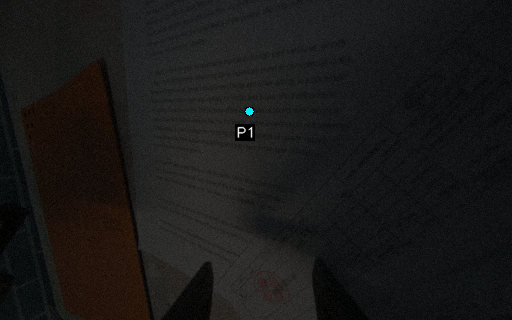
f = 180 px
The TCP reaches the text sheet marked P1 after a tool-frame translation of 0.4 centimeters to the left, 6.8 centimeters up and 4.1 centimeters forward.
